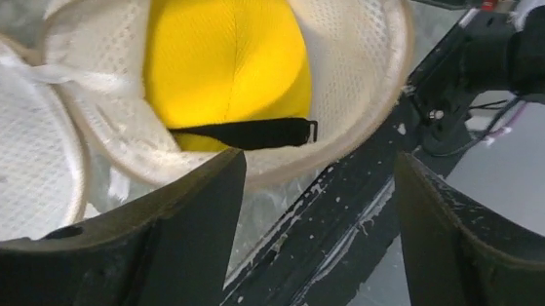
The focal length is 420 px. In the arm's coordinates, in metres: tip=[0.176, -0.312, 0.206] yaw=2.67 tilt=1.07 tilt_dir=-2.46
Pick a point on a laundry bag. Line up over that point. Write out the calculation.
Laundry bag: at (14, 99)
Going straight down, the gripper lands at: (172, 142)
Offset right in the picture ~ -0.091 m
Offset up in the picture ~ 0.024 m
Picture right, in the arm's axes = (cos(yaw), sin(yaw)) = (cos(2.67), sin(2.67)) = (-0.891, 0.454)
Picture up, in the arm's axes = (-sin(yaw), cos(yaw)) = (-0.454, -0.891)
Move = offset right * picture right + offset up * picture up = -0.091 * (-0.891, 0.454) + 0.024 * (-0.454, -0.891) = (0.070, -0.063) m
New position = tip + move = (0.176, -0.312) + (0.070, -0.063) = (0.246, -0.375) m
Distance to move = sqrt(0.070**2 + (-0.063)**2) = 0.094 m
Lined up to begin with (within 0.02 m)? 0.094 >= 0.02, so no
